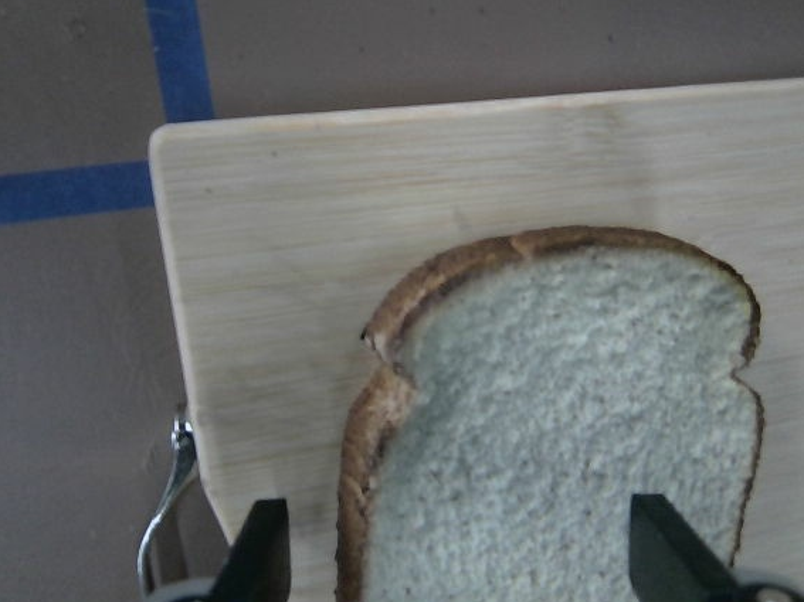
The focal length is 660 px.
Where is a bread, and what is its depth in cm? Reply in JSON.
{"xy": [553, 381], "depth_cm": 14.9}
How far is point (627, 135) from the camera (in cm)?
15.2
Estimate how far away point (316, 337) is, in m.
0.145
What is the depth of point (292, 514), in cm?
15.4
